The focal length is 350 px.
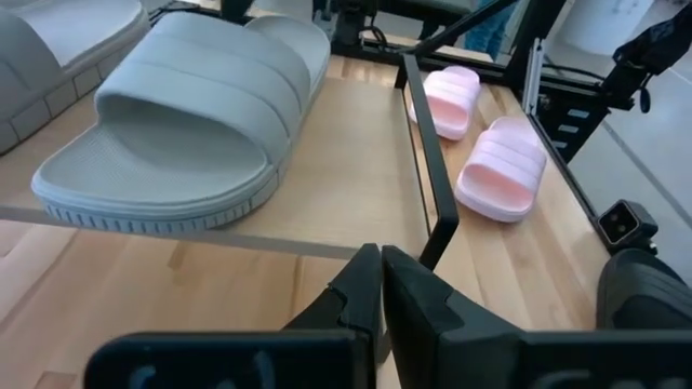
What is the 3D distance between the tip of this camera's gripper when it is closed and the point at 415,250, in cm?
8.5

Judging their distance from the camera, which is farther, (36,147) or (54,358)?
(54,358)

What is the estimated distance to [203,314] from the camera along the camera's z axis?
0.920 feet

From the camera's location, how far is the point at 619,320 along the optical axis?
0.32 metres

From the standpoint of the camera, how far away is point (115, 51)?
258 mm

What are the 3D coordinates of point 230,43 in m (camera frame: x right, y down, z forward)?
(-0.064, -0.083, 0.188)

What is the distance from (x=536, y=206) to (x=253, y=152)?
38.8cm

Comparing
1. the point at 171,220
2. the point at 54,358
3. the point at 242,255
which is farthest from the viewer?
the point at 242,255

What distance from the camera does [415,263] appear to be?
0.09 metres

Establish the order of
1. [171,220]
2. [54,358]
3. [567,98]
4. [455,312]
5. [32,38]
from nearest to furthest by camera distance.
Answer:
[455,312], [171,220], [32,38], [54,358], [567,98]

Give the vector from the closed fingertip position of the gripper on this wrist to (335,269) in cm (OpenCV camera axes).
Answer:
(-2.3, 4.9, 22.2)

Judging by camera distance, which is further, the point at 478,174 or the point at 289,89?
the point at 478,174

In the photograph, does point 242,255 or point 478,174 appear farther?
point 478,174

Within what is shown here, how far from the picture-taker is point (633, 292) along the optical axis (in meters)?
0.32

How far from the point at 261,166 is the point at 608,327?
1.119 feet

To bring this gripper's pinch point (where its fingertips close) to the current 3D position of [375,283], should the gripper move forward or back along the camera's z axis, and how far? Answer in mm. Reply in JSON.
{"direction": "back", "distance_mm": 32}

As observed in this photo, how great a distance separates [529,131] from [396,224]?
433 millimetres

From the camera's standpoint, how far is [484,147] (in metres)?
0.46

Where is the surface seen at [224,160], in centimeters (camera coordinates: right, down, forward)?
(-6.5, -1.9, 18.2)

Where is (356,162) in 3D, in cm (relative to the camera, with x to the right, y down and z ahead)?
(0.5, -2.4, 23.9)

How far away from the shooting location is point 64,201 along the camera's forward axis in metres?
0.14

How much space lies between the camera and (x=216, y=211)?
0.16m

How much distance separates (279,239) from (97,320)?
0.630ft

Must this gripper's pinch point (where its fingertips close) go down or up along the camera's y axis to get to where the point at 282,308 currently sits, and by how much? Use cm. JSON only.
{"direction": "down", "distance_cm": 7.4}

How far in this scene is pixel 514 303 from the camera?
335 mm

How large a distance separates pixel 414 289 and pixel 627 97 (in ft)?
3.10

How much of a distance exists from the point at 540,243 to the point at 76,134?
43.8cm
